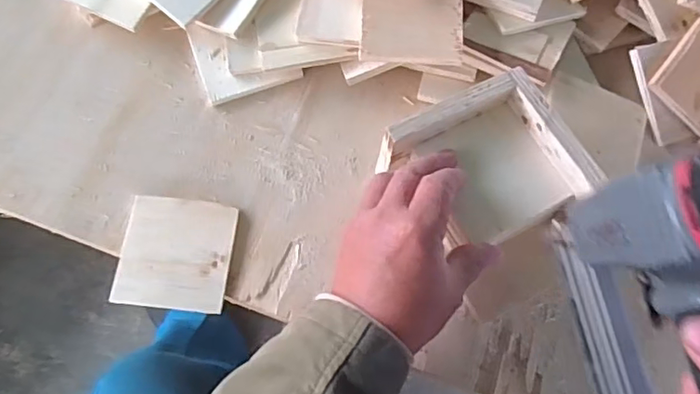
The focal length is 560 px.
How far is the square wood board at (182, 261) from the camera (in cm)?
47.2
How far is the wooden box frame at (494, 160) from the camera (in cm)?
43.5
